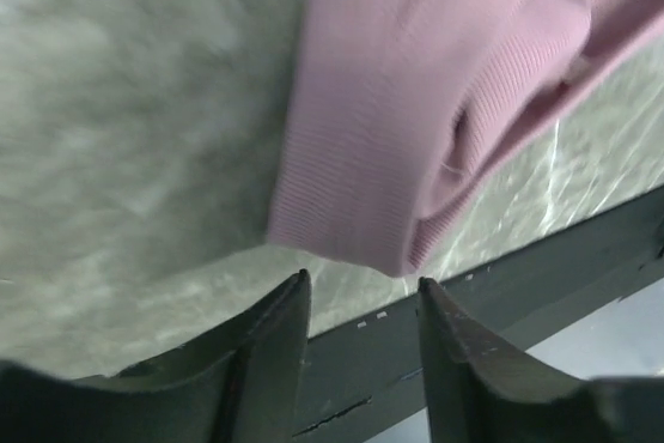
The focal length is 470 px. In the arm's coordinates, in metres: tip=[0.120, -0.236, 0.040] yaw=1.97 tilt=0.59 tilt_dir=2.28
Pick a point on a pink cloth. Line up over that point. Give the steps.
Pink cloth: at (448, 49)
Spot straight below the gripper: (317, 227)
Error right in the image ≈ 0.033 m
Error up in the image ≈ 0.065 m
Image right, in the arm's axes = (cos(yaw), sin(yaw)) = (cos(1.97), sin(1.97)) = (-0.389, 0.921)
Image up, in the arm's axes = (-sin(yaw), cos(yaw)) = (-0.921, -0.389)
Move = error right × image right + error up × image up = 0.033 × (-0.389, 0.921) + 0.065 × (-0.921, -0.389) = (-0.073, 0.005) m
New position = tip + move = (0.120, -0.236) + (-0.073, 0.005) = (0.047, -0.231) m
Distance to move = √((-0.073)² + 0.005²) = 0.073 m
Lined up before the move (within 0.02 m)? 0.073 ≥ 0.02, so no
